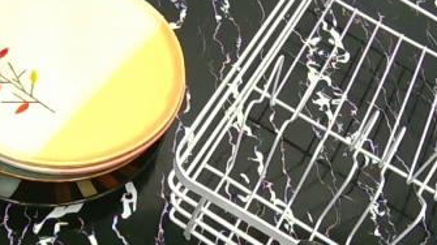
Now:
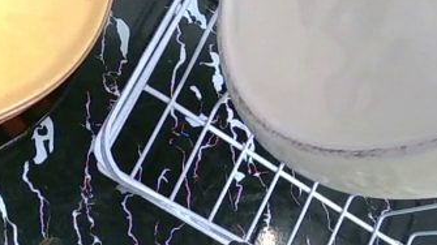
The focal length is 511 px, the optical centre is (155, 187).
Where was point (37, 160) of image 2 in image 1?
[123, 216]
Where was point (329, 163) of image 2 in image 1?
moved
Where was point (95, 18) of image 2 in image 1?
[170, 110]
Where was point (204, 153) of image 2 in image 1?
hidden
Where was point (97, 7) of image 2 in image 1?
[171, 103]
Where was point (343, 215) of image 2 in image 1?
out of view
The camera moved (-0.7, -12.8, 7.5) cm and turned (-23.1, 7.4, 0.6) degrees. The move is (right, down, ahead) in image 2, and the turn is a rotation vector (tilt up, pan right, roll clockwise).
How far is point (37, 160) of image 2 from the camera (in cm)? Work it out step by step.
Same point in image 1: (123, 216)
Lens distortion: small
Without the rotation = (123, 216) rotated by (23.1, -7.4, -0.6) degrees = (50, 2)
Shift in y = 2 − 160 = -158 px
Pixels from centre = 2 − 187 = -185 px
Depth = (focal length × move down − pixels from centre × move ahead) ÷ shift = (511 × (-12.8) − (-185) × 7.5) ÷ (-158) = (-6540.8 − (-1387.5)) ÷ (-158) = -5153.3 ÷ (-158) = 32.6 cm
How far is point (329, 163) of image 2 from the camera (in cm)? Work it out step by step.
Same point in image 1: it moved, so can't triangulate
Depth by eye ≈ 16.0 cm
